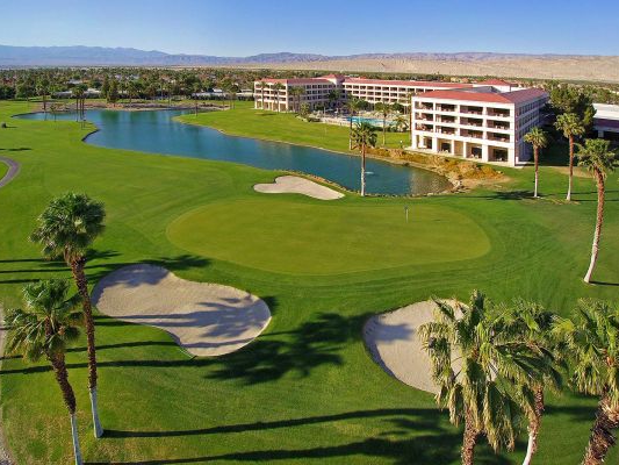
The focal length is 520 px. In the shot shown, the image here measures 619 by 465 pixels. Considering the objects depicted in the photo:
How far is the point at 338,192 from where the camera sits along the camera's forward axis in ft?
214

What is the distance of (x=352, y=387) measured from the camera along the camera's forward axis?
88.1ft

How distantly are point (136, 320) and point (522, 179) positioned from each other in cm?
5747

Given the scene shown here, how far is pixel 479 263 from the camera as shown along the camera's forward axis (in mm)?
40857

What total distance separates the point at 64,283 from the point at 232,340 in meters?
12.3

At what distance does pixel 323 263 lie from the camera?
40729 mm

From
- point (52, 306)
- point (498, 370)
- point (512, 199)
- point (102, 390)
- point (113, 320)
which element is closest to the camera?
point (498, 370)

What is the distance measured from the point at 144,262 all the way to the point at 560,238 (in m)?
36.9

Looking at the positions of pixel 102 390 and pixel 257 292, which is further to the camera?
pixel 257 292

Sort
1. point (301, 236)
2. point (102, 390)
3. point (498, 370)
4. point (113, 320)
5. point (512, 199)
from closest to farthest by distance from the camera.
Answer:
point (498, 370) < point (102, 390) < point (113, 320) < point (301, 236) < point (512, 199)

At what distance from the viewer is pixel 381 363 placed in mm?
29455

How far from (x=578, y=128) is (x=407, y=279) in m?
32.2

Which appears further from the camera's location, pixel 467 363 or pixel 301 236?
pixel 301 236

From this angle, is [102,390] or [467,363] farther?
[102,390]

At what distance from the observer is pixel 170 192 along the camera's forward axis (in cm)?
6455

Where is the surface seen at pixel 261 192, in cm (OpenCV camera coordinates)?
(-593, -498, 6421)

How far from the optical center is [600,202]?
36.6 metres

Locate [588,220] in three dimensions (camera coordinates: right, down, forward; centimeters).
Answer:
(2844, -124, 5295)

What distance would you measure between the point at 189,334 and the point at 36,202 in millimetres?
39414

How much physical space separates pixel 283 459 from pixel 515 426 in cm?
1152

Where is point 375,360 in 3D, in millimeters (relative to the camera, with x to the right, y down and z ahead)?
(3780, 7332, 29546)

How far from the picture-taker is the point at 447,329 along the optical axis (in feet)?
51.6

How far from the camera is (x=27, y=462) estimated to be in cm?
2250
